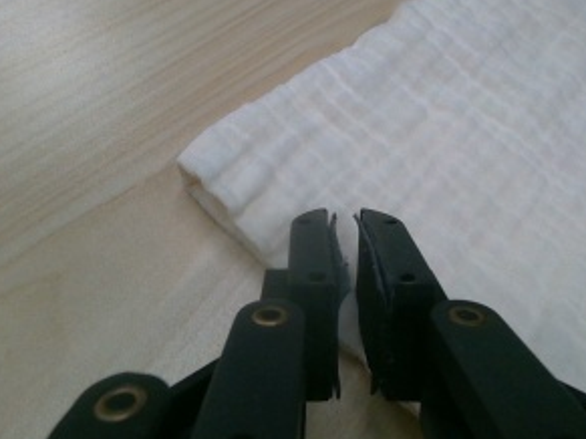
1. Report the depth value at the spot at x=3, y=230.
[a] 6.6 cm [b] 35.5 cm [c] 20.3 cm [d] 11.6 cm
[d]
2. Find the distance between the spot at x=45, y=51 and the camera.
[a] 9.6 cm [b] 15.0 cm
[b]
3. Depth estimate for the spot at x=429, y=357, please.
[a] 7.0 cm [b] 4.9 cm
[a]
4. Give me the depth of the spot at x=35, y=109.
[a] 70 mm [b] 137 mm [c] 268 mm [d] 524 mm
[b]
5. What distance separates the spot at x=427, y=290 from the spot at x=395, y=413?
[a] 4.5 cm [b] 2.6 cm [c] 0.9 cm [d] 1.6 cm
[a]
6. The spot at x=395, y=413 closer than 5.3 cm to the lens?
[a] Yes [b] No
[b]
